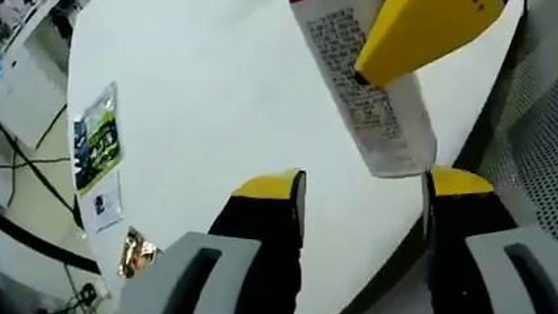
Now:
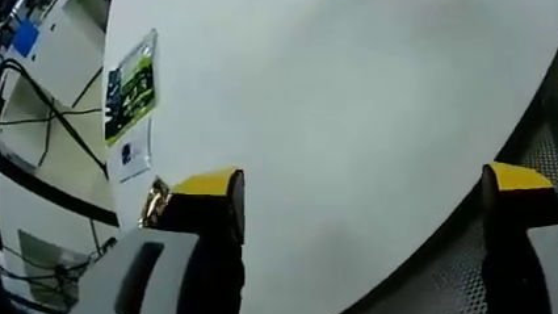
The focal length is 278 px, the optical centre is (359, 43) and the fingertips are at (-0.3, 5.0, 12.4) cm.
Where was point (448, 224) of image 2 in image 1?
[404, 244]
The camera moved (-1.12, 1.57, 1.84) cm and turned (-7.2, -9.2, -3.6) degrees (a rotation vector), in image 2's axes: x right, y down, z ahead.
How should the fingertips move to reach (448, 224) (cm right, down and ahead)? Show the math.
Same point in image 1: (404, 244)
Lens distortion: too large to triangulate
Depth ≈ 13.0 cm
Right of the camera ≈ 5.1 cm
Down from the camera ≈ 10.4 cm
From the fingertips = (right, down, depth) − fingertips = (5.1, 10.4, 13.0) − (-0.3, 5.0, 12.4) = (5.4, 5.4, 0.6) cm
Would closing now pinch that exact spot? no
